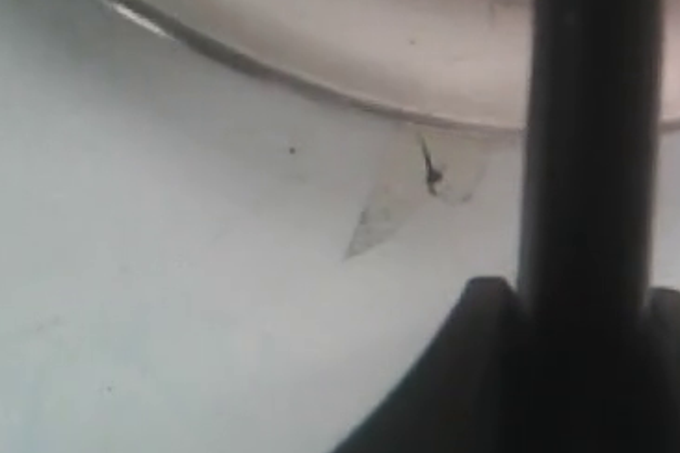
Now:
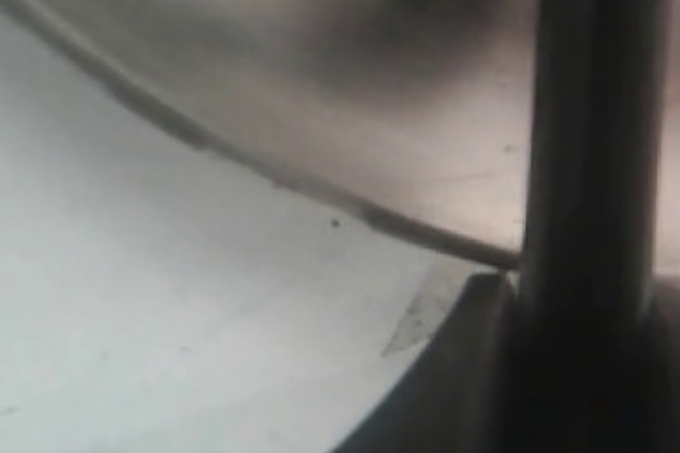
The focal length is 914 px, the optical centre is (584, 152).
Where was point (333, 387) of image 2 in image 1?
[304, 288]
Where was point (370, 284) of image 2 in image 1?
[320, 194]
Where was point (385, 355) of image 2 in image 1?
[346, 259]
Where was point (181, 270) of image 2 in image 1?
[163, 196]
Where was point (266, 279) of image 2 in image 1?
[233, 197]
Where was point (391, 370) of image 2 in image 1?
[350, 269]
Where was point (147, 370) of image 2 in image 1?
[148, 286]
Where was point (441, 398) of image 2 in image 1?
on the gripper
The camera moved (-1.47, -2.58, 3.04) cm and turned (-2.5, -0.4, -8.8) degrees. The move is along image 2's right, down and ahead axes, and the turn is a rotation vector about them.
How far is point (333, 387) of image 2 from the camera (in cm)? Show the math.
Match in image 1: (304, 288)
Lens distortion: small
Corrected for the turn = (304, 288) rotated by (2.5, 0.4, 8.8) degrees = (298, 204)
Parallax in y = 204 - 387 = -183 px
Pixels from centre = 204 - 152 = 52 px
Depth = (focal length × move down - pixels from centre × move ahead) / parallax = (914 × (-2.58) - 52 × 3.04) / (-183) = (-2358.12 - 158.08) / (-183) = -2516.2 / (-183) = 13.7 cm
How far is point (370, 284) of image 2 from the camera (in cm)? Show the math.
Match in image 1: (320, 194)
Lens distortion: small
Corrected for the turn = (320, 194) rotated by (2.5, 0.4, 8.8) degrees = (327, 114)
Parallax in y = 114 - 284 = -170 px
Pixels from centre = 114 - 152 = -38 px
Depth = (focal length × move down - pixels from centre × move ahead) / parallax = (914 × (-2.58) - (-38) × 3.04) / (-170) = (-2358.12 - (-115.52)) / (-170) = -2242.6 / (-170) = 13.2 cm
